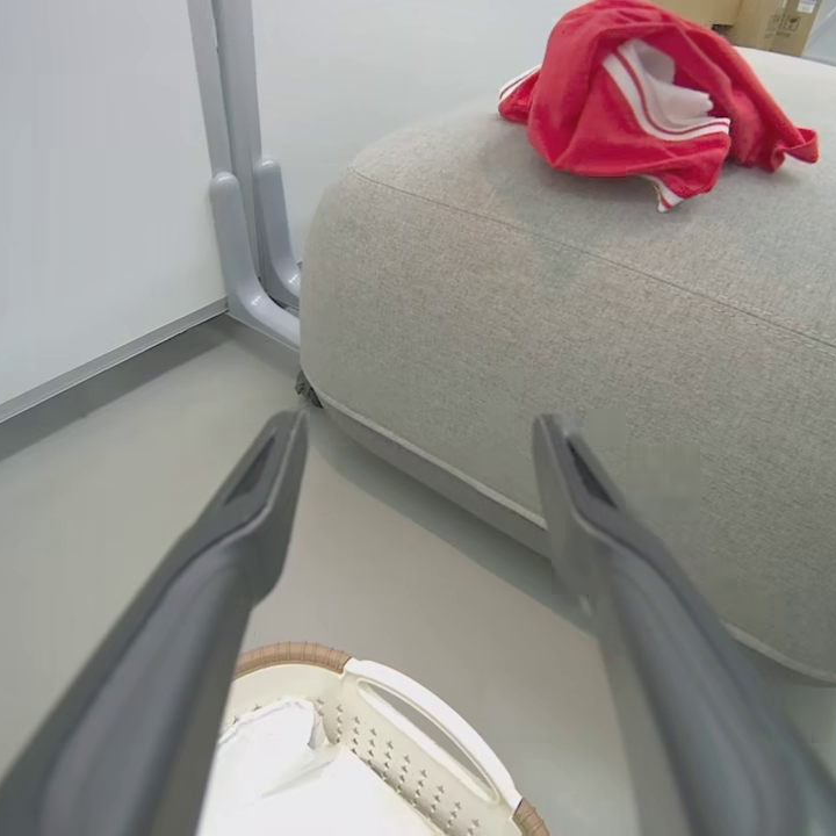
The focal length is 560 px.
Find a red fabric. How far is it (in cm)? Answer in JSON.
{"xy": [575, 108], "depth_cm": 37.8}
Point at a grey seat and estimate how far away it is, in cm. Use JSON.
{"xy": [798, 340], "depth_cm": 32.7}
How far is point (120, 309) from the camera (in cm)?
67.4
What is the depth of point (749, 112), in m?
0.385
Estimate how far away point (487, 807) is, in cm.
31.8
